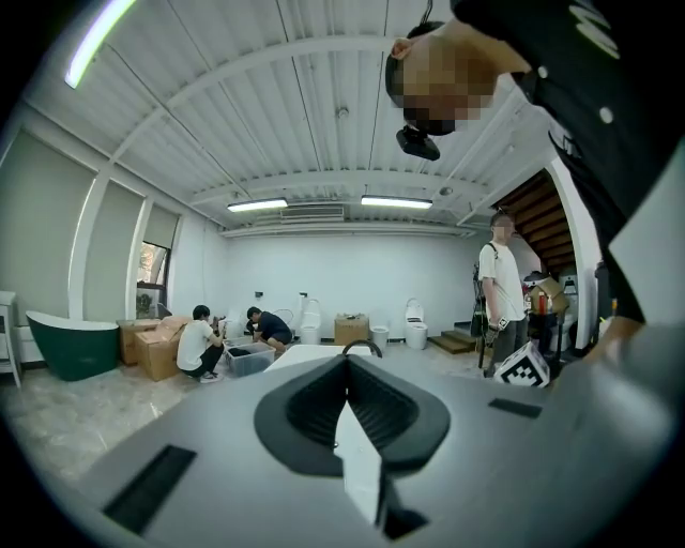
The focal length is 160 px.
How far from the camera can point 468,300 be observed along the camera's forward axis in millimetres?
3449

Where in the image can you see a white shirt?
[501,295]

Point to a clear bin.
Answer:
[247, 360]

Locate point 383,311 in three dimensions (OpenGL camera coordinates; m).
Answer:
(0.893, -0.811, -3.502)

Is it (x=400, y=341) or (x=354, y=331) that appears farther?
(x=400, y=341)

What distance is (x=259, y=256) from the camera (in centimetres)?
375.4

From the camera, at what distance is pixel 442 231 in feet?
10.590

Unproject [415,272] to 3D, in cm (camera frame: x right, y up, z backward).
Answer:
(167.1, 7.7, -356.3)

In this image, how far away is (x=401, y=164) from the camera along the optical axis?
1.965 m

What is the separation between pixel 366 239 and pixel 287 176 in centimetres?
216.5

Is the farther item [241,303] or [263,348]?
[241,303]

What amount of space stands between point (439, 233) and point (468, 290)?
1610 millimetres

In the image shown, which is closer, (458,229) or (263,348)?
(263,348)

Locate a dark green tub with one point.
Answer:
[72,345]

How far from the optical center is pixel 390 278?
11.722 ft

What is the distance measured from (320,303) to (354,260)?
4.072ft

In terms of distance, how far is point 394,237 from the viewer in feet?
12.028

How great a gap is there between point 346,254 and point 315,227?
92.0 cm

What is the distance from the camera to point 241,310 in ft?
11.315

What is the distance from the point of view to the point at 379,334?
9.634 feet
